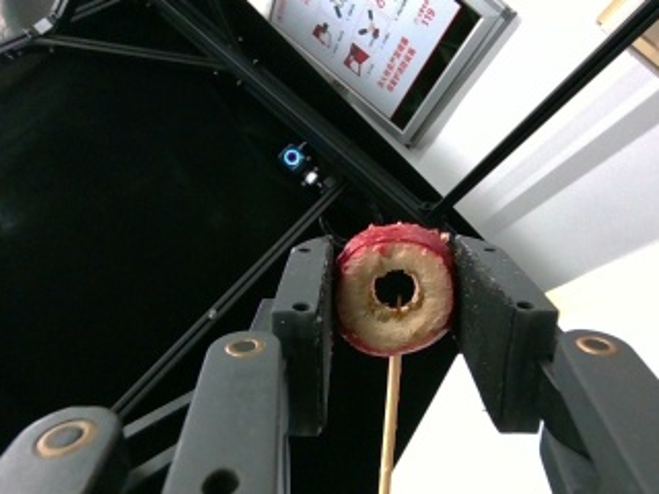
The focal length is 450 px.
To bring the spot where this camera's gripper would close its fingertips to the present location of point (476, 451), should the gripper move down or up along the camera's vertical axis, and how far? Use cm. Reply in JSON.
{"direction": "down", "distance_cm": 18.9}

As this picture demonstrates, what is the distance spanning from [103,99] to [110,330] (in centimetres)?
71.2

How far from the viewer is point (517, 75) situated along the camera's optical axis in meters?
1.316

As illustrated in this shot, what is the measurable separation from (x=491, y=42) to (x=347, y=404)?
46.33 inches

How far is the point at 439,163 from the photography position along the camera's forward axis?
1.653m

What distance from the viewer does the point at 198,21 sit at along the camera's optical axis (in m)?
1.469

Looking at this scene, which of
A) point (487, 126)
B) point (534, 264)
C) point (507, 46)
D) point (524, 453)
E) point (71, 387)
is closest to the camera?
point (524, 453)

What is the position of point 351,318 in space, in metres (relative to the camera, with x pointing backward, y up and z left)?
(-0.099, -0.016, -0.005)

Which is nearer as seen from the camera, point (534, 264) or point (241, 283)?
point (241, 283)

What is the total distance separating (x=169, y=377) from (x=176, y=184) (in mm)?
583

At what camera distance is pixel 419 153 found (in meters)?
1.683

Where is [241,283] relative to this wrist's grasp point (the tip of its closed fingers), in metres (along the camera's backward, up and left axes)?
(-1.227, -0.100, 0.271)

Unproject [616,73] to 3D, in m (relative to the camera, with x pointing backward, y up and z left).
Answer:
(-1.179, 0.481, -0.793)

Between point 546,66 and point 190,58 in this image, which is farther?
point 190,58

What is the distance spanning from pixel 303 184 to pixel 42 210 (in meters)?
0.778

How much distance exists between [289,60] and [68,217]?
0.824 metres

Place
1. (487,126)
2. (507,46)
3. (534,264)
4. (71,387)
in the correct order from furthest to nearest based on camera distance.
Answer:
1. (534,264)
2. (487,126)
3. (507,46)
4. (71,387)

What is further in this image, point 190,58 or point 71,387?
point 190,58

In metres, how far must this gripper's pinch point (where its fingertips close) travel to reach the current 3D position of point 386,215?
1.468

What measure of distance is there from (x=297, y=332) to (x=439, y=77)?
1.546m

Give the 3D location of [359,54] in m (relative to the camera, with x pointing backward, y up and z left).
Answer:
(-1.587, 0.687, -0.109)

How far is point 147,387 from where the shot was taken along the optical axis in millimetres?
1166

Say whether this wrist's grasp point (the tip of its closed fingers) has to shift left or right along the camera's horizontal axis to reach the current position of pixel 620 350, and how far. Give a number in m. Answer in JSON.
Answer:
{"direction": "right", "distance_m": 0.027}

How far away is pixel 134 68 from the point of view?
1.486 meters

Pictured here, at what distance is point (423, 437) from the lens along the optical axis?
548 millimetres

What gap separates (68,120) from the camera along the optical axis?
1.366 meters

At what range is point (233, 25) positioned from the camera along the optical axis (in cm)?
152.3
